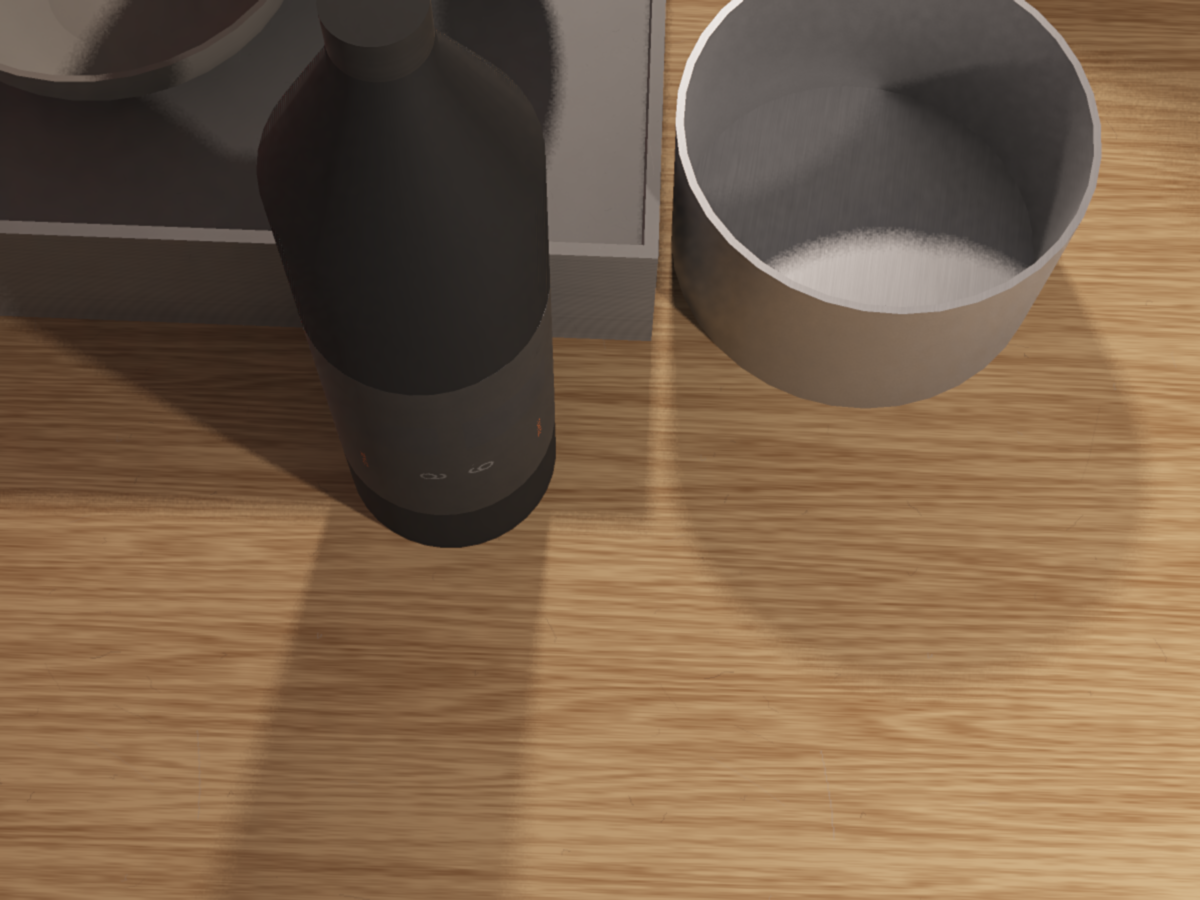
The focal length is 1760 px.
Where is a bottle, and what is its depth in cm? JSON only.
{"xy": [419, 268], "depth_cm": 51.7}
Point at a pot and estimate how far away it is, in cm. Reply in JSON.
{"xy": [876, 188], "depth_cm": 79.8}
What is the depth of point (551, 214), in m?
0.793
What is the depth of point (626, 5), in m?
0.836
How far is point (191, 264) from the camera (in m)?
0.723
